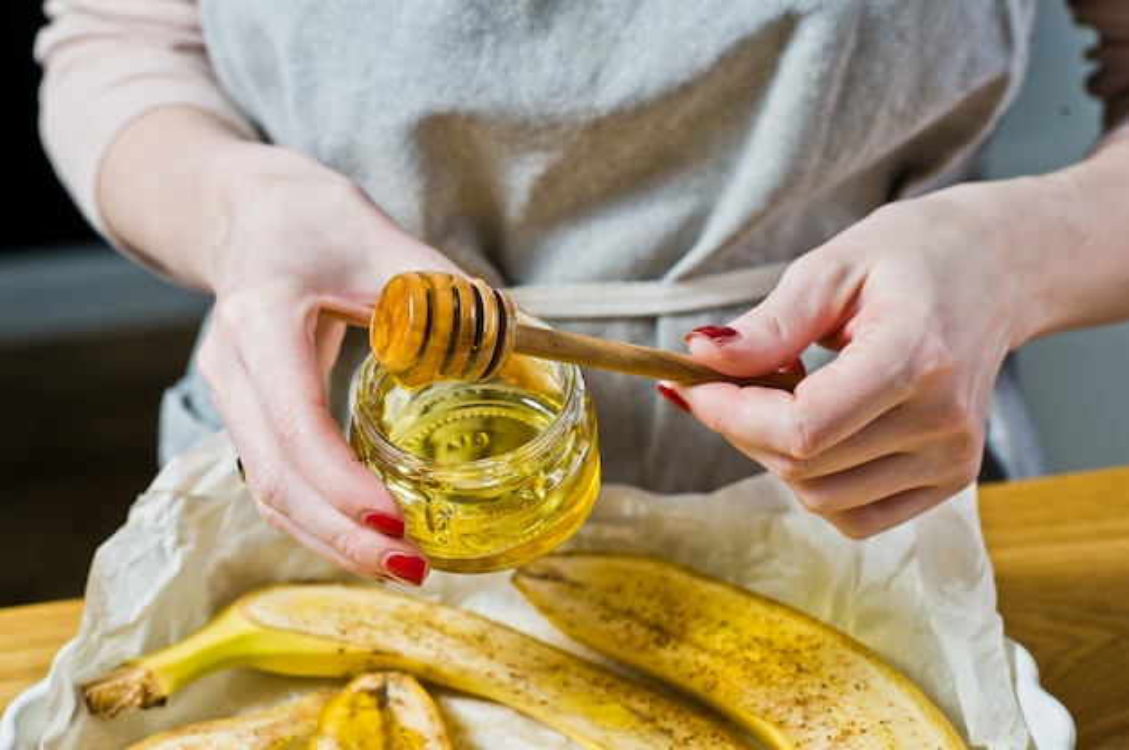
Query: Jaw opening for the glass honey jar, in inches? A rough figure will do.
Result: I'd estimate 3 inches.
Query: Out of the glass honey jar and the wooden honey dipper, which one is the farther away?
Result: Probably the glass honey jar.
